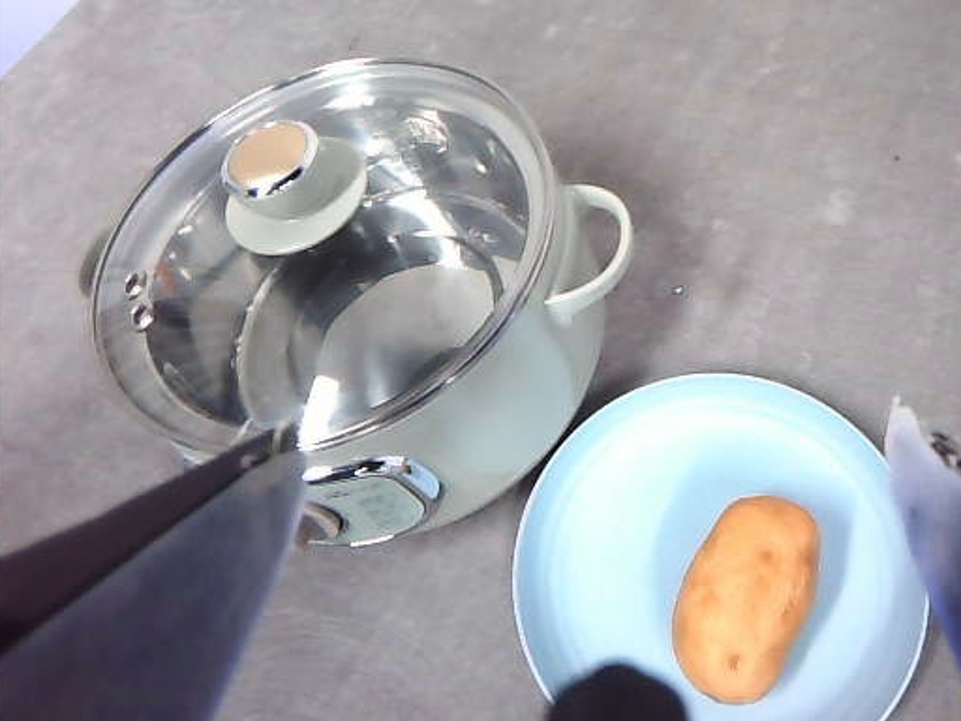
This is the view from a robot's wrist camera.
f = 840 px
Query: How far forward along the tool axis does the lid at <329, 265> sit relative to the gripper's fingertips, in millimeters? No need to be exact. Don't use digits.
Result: Three hundred eighty millimetres
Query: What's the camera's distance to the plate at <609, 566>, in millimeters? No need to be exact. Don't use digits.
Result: Four hundred forty millimetres
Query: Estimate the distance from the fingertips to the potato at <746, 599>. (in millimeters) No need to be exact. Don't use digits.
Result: Fifty-four millimetres
